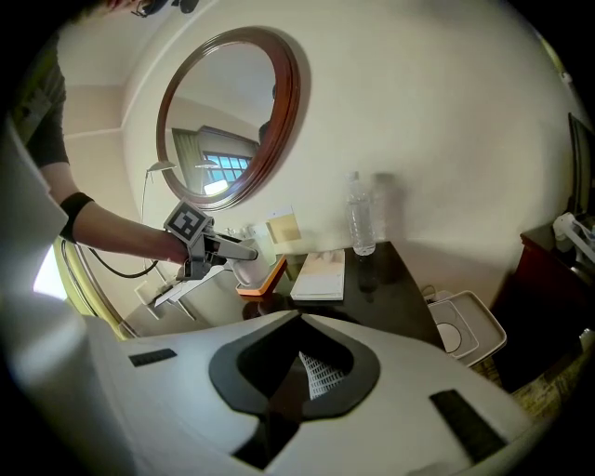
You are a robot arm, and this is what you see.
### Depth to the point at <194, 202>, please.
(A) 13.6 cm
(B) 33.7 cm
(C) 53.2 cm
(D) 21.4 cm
C

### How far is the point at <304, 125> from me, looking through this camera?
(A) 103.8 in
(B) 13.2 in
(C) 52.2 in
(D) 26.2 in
B

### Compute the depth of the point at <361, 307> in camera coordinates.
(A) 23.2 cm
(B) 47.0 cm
A

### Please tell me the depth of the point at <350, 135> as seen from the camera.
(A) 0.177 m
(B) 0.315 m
B

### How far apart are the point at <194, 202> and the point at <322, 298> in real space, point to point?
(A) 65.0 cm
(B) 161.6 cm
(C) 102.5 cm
A

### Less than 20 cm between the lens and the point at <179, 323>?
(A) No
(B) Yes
A

